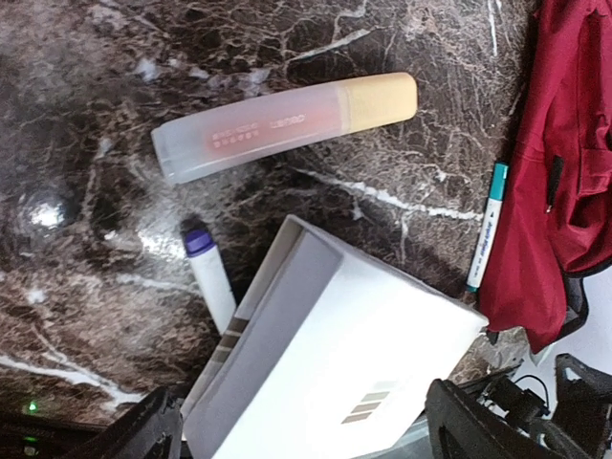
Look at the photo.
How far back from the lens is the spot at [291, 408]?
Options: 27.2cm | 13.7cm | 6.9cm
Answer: 13.7cm
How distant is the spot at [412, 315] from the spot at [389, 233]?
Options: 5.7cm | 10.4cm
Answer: 5.7cm
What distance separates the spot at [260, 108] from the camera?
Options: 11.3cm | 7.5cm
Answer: 11.3cm
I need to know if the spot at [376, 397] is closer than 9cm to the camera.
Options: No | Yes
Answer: No
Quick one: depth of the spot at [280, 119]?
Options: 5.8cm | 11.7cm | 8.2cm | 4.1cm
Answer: 11.7cm
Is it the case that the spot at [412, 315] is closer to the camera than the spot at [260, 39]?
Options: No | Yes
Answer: No
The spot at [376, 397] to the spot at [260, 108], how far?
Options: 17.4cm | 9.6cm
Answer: 17.4cm
